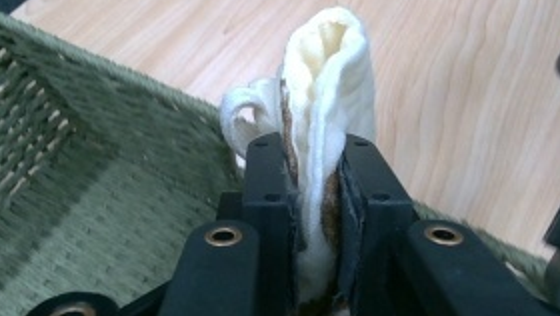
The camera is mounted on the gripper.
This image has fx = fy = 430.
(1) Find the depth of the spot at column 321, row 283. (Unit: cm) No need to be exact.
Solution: 10 centimeters
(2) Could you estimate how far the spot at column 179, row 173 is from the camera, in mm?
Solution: 261 millimeters
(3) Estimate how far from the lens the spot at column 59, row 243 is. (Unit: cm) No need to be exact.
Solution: 27 centimeters
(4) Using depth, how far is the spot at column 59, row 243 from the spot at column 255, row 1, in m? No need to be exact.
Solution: 0.26 meters
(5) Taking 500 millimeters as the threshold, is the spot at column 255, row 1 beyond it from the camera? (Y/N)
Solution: N
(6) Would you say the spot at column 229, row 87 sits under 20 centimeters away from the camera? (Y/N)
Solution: N
